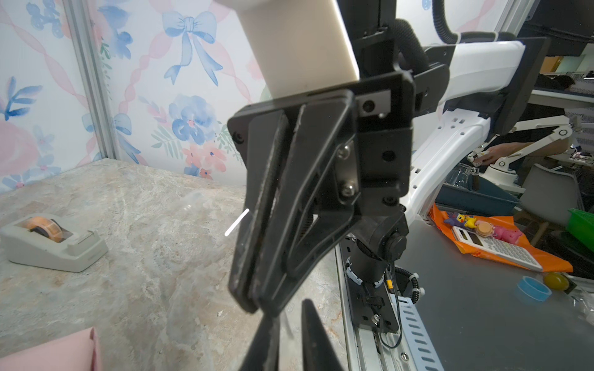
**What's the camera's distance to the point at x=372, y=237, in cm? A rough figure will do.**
31 centimetres.

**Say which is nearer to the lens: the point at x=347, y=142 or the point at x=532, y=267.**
The point at x=347, y=142.

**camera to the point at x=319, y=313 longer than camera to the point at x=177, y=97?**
No.

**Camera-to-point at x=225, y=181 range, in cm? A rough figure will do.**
70 centimetres.

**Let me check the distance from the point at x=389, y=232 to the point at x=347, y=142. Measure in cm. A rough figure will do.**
26 centimetres.

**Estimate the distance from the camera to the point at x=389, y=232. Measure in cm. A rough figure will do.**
31 centimetres.

